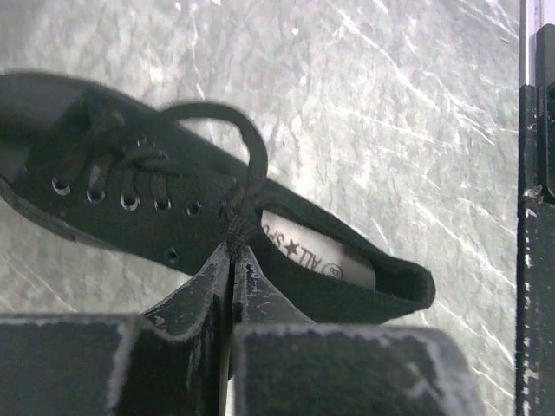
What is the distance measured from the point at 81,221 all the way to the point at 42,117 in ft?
0.180

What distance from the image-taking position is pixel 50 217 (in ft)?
0.577

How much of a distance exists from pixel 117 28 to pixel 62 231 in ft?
0.524

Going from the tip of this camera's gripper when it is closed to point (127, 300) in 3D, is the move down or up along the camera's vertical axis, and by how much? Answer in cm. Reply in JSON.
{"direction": "down", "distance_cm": 3.3}

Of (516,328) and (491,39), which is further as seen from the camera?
(491,39)

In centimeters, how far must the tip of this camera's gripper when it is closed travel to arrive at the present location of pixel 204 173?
5.3

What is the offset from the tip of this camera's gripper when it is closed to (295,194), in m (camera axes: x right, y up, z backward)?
(0.026, 0.026, -0.066)

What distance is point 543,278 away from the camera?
0.289 metres

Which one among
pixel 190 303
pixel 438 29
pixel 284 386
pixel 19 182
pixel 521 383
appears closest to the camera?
pixel 284 386

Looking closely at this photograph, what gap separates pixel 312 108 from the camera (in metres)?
0.284

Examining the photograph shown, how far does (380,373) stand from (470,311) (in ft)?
0.875

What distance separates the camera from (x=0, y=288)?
0.611 ft

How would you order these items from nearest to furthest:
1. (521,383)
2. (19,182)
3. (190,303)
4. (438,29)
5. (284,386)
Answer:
(284,386), (190,303), (19,182), (521,383), (438,29)

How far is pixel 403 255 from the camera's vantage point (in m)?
0.262

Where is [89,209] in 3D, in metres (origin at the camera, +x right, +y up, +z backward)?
(-0.091, -0.001, -0.175)

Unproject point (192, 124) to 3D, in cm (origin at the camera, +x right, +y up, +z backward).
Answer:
(-5.8, 5.7, -25.1)

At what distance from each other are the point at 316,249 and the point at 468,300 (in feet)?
0.423

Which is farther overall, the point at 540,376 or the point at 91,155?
the point at 540,376

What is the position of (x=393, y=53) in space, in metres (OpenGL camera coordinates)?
(0.099, 0.133, -0.328)

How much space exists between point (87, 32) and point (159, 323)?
0.835 ft

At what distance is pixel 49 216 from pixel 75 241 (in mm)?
24

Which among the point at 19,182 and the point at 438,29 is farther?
the point at 438,29

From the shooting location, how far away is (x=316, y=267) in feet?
0.679

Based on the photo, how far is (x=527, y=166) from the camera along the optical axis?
32.5cm

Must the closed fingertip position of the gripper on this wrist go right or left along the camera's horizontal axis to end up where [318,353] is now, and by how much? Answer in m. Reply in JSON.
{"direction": "right", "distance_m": 0.020}

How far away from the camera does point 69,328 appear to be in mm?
33

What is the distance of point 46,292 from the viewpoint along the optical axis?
192 millimetres
